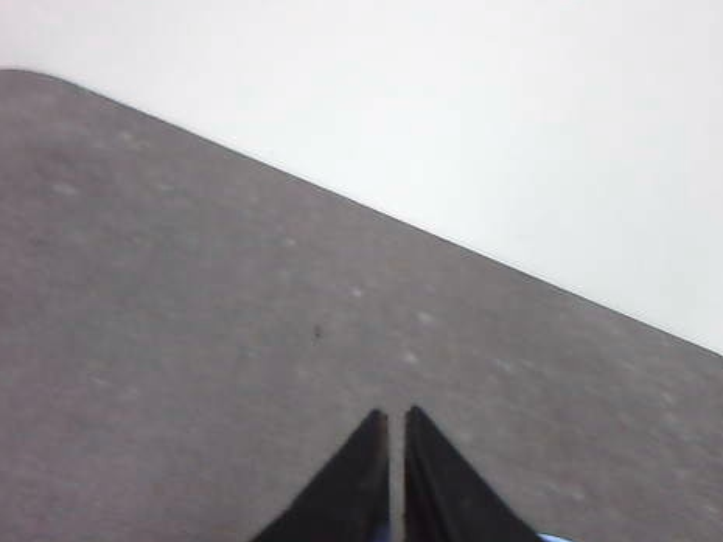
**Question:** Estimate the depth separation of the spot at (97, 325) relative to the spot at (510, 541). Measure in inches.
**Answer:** 13.8 inches

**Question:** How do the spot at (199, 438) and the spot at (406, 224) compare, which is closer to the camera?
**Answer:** The spot at (199, 438)

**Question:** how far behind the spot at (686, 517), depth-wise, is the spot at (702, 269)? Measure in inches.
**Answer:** 11.1 inches

